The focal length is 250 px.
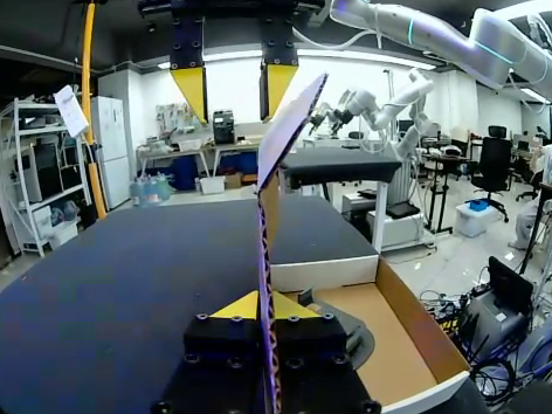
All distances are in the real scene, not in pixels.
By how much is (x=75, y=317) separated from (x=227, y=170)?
168.53 inches

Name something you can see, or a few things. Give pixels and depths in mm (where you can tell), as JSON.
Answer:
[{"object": "raised lid", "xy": [271, 198]}, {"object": "stand", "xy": [363, 345], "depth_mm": 195}]

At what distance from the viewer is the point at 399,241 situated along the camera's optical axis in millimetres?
1706

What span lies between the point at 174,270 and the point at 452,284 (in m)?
1.70

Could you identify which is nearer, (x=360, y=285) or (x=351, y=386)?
(x=351, y=386)

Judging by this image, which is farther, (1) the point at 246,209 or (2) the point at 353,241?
(1) the point at 246,209

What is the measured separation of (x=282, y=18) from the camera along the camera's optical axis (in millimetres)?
135

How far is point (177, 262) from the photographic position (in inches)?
14.67

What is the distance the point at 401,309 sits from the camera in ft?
0.73

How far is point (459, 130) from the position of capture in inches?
173.30

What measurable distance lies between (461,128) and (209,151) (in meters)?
5.59

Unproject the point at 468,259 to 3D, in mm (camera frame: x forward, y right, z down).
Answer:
(1526, 1565, 426)

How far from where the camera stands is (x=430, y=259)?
1.64 m

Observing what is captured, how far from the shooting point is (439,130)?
4.53 meters

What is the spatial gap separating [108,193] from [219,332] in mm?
4176

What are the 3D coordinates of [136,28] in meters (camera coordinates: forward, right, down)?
(3.174, -2.588, -3.358)

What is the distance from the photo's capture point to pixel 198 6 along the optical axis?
12.0 centimetres

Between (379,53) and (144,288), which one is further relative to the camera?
(379,53)
